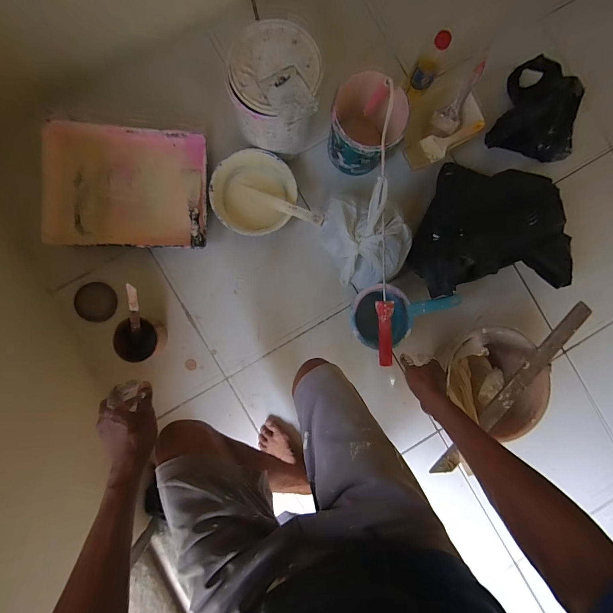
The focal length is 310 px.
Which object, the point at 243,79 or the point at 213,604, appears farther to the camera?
the point at 243,79

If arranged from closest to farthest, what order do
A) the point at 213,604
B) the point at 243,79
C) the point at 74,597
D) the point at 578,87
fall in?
1. the point at 74,597
2. the point at 213,604
3. the point at 243,79
4. the point at 578,87

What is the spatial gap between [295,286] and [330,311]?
4.43 inches

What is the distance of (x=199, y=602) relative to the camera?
14.05 inches

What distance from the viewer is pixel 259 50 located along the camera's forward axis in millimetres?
614

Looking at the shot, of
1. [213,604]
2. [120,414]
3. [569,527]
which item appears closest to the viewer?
[569,527]

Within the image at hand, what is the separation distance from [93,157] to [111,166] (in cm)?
4.4

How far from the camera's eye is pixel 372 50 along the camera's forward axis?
0.870m

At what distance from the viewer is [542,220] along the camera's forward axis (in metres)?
0.715

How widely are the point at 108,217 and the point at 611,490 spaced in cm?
153.4

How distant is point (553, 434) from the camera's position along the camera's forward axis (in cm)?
97.8

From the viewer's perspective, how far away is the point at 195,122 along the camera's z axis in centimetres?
78.0

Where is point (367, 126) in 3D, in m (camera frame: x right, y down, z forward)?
(0.154, -0.457, 0.796)

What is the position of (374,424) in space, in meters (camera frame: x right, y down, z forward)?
(0.098, 0.171, 0.454)

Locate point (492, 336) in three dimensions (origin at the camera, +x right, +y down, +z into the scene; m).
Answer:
(0.416, 0.067, 0.701)

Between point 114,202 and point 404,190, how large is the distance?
738mm

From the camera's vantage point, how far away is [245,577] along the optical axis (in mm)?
371

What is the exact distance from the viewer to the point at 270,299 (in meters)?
0.829

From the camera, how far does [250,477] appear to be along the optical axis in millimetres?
487

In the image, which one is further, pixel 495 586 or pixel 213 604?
pixel 495 586

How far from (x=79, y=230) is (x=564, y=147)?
50.00 inches

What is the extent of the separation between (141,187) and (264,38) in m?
0.442
